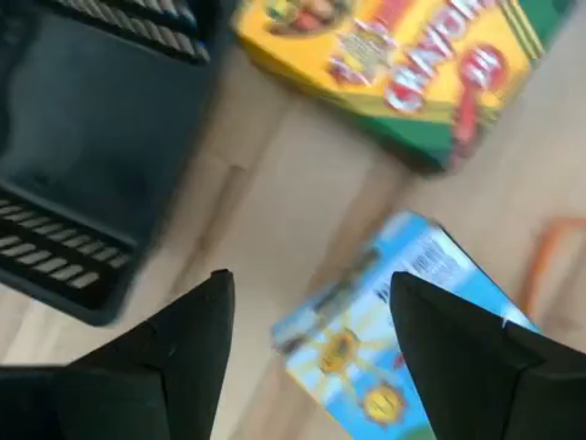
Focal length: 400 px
<question>Distance between the yellow-green crayon box at pixel 410,61 and the small blue-green box at pixel 375,348 please
Use a full sentence.</question>
<answer>The segment joining the yellow-green crayon box at pixel 410,61 and the small blue-green box at pixel 375,348 has a length of 10.0 cm.</answer>
<question>Say which is nearer to the lens: the black tray at pixel 31,135 or the small blue-green box at pixel 375,348. Use a full sentence.</question>
<answer>Of the black tray at pixel 31,135 and the small blue-green box at pixel 375,348, the one in front from the camera's view is the small blue-green box.</answer>
<question>Which one's further back, the surface at 491,161 or the yellow-green crayon box at pixel 410,61? Use a full sentence.</question>
<answer>Seen from the camera, of the surface at 491,161 and the yellow-green crayon box at pixel 410,61 the further one is the surface at 491,161.</answer>
<question>How far off is the surface at 88,125 from whoever took this picture? Use a full sentence.</question>
<answer>The surface at 88,125 lies at roughly 17.3 cm from the camera.</answer>
<question>quick q: the surface at 381,125 under 9 cm from the cam?</question>
<answer>no</answer>
<question>If I'm looking through this camera, how far away is the surface at 338,174? Use a full sentence.</question>
<answer>Measured from the camera, the surface at 338,174 is 16.9 cm away.</answer>
<question>Given 30 cm, is the surface at 303,144 nearer the camera than that?</question>
<answer>yes</answer>
